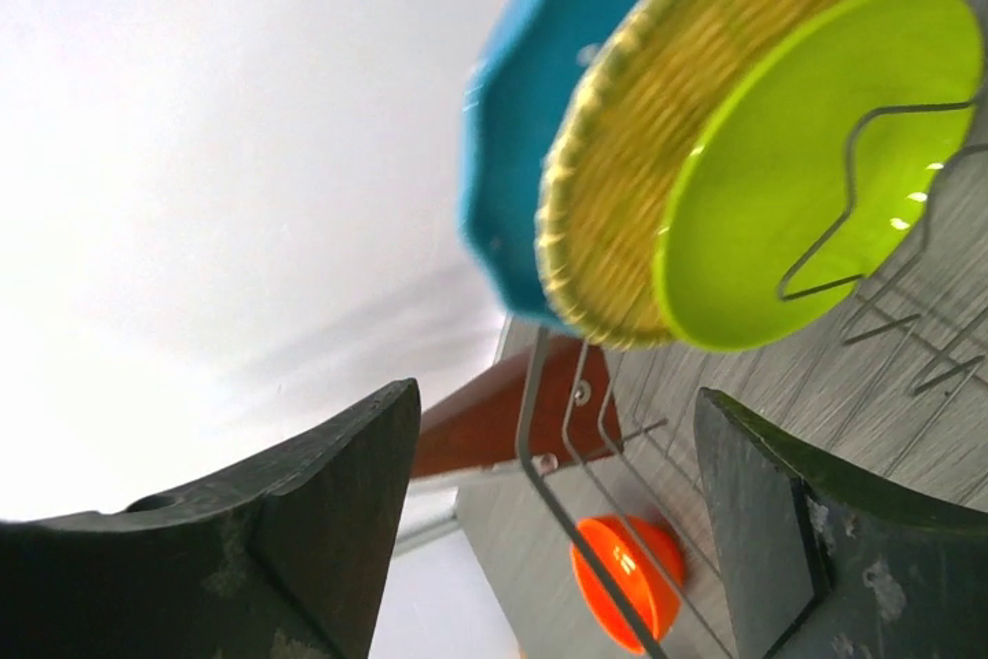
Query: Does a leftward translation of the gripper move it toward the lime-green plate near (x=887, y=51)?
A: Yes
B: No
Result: B
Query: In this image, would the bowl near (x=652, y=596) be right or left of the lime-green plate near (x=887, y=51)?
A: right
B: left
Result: B
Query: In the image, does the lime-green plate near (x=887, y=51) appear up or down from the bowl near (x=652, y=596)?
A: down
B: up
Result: B
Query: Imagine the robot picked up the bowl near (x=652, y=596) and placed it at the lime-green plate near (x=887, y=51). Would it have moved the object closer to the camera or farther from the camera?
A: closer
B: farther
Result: A
